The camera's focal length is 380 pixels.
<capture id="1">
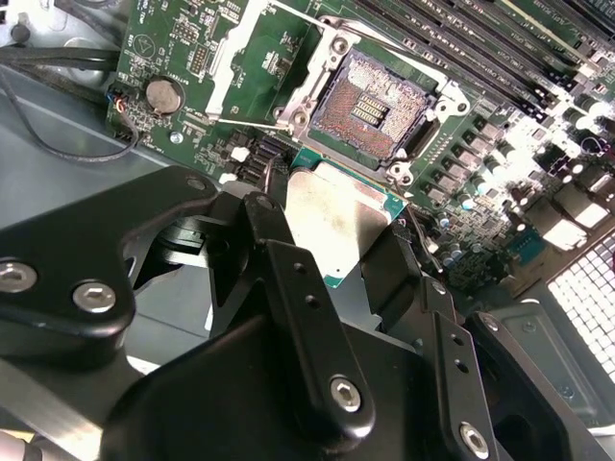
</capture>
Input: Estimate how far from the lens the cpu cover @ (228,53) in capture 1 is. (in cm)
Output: 21.4
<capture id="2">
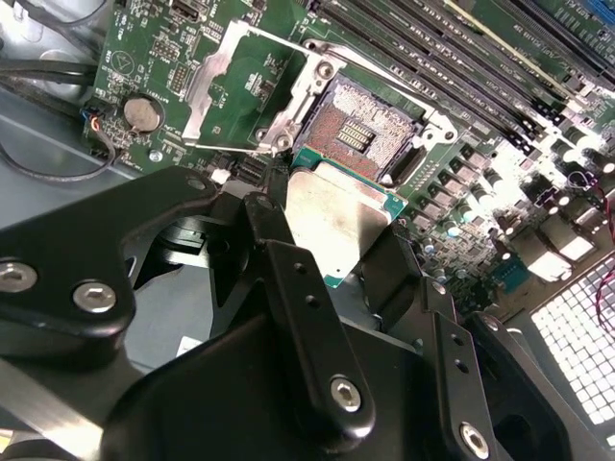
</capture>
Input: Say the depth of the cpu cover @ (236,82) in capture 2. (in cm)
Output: 20.9
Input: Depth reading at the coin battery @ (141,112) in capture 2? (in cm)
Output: 21.5
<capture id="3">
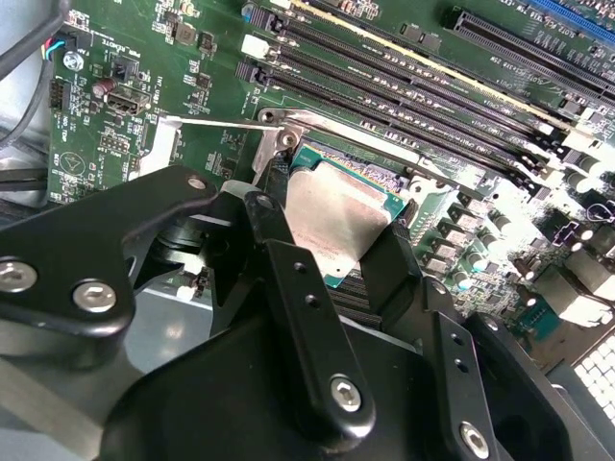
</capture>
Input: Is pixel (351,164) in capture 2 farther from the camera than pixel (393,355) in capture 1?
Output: Yep.
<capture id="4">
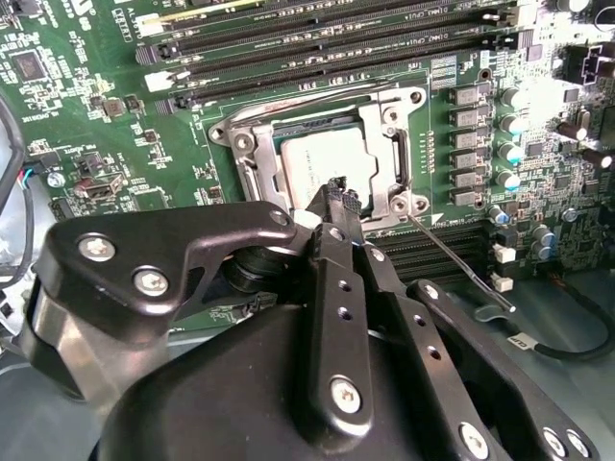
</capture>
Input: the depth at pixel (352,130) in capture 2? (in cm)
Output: 22.0
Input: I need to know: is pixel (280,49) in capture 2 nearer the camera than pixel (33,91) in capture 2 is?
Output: Yep.
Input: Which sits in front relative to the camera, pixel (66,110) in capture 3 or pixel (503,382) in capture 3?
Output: pixel (503,382) in capture 3
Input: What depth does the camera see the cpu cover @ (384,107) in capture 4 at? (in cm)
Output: 17.2
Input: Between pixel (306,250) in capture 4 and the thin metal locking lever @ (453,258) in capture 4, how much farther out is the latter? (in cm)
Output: 8.8
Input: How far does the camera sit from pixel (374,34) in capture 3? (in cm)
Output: 16.0
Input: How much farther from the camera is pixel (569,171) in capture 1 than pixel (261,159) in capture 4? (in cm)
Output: 5.9
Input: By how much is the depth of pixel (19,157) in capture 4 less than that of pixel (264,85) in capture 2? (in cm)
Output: 4.2
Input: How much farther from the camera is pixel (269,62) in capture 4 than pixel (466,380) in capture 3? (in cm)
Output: 8.3
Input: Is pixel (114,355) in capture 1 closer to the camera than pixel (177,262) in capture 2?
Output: Yep.
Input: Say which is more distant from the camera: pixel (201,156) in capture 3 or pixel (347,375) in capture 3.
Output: pixel (201,156) in capture 3
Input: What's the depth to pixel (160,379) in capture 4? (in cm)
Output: 6.2
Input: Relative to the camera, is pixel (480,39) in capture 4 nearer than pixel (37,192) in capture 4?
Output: Yep.
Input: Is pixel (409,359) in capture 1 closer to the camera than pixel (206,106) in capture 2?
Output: Yep.
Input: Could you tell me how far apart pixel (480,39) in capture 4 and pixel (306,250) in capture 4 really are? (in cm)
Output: 12.3
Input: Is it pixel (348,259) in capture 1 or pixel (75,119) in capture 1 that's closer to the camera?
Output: pixel (348,259) in capture 1
